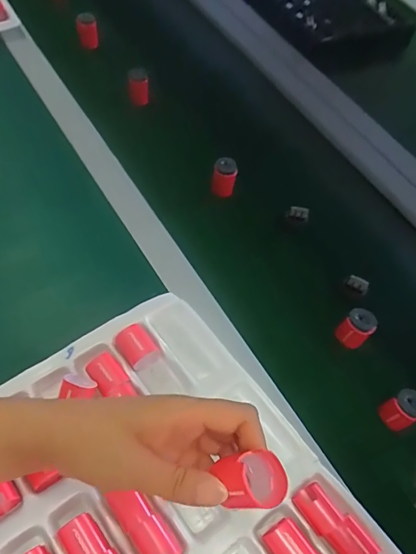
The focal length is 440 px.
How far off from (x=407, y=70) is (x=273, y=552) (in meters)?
0.873

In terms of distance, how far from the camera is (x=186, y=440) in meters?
0.262

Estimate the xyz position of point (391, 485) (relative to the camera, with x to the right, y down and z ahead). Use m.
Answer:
(0.372, 0.426, 0.865)

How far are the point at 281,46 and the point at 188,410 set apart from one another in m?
0.747

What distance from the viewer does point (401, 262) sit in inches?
35.38

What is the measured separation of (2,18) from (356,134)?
1.958ft

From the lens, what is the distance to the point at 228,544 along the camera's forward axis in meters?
0.340

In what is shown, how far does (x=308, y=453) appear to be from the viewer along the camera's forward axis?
0.395m

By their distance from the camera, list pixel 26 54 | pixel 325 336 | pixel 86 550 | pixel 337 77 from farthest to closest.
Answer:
1. pixel 325 336
2. pixel 337 77
3. pixel 26 54
4. pixel 86 550

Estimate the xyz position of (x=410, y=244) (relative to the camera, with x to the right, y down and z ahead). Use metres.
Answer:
(0.389, -0.056, 0.884)

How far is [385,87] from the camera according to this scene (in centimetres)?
90.7

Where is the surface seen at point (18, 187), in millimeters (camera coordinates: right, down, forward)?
(-243, -112, 568)

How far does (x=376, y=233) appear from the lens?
89.3cm

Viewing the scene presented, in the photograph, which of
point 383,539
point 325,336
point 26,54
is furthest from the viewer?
point 325,336

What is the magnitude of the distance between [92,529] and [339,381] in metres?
0.732

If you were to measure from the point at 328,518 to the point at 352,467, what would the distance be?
0.629 meters

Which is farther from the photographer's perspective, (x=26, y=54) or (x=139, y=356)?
(x=26, y=54)

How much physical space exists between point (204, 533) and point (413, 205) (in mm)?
663

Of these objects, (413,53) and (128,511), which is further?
(413,53)

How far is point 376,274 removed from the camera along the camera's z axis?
913mm

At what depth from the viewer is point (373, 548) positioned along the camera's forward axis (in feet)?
1.120

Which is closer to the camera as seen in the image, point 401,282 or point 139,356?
point 139,356

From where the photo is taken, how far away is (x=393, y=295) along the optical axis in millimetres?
907
